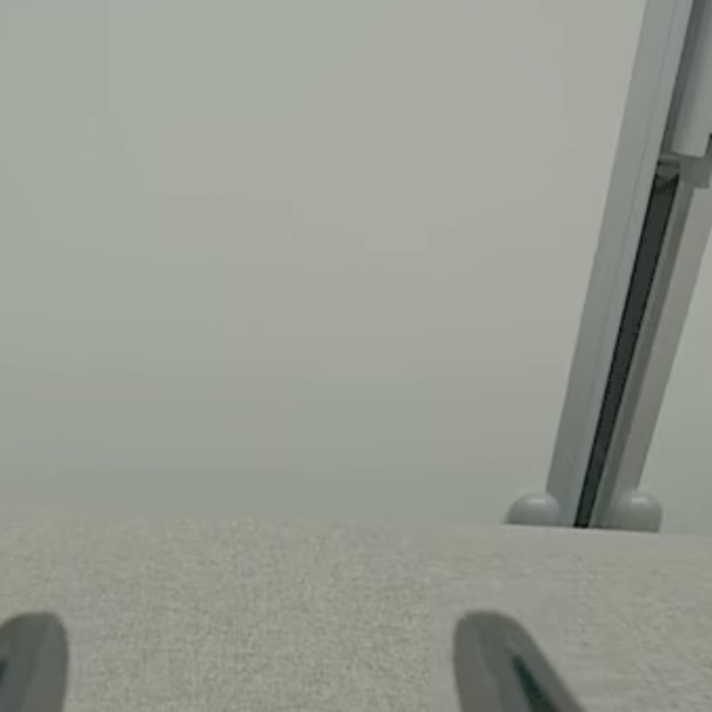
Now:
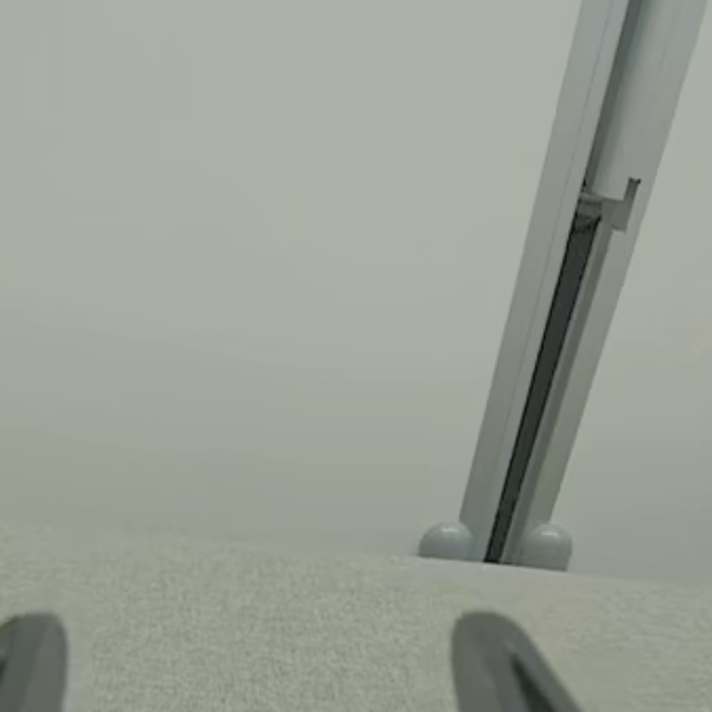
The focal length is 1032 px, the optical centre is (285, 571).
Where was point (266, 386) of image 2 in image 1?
[347, 367]
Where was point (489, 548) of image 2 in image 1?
[578, 516]
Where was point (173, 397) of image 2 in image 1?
[256, 382]
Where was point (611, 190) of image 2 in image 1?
[691, 148]
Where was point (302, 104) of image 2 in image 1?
[374, 82]
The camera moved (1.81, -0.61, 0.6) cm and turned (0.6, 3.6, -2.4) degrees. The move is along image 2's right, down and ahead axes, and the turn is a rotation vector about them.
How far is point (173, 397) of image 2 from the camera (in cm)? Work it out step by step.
Match in image 1: (256, 382)
Lens distortion: small
Without the rotation = (256, 382) rotated by (-0.6, -3.6, 2.4) degrees = (199, 390)
Shift in x = 199 - 173 = 26 px
Pixels from centre = 199 - 285 = -86 px
Depth = (focal length * move right - pixels from centre * move ahead) / shift = (1032 * 1.81 - (-86) * 0.6) / 26 = (1867.92 - (-51.6)) / 26 = 1919.52 / 26 = 73.8 cm
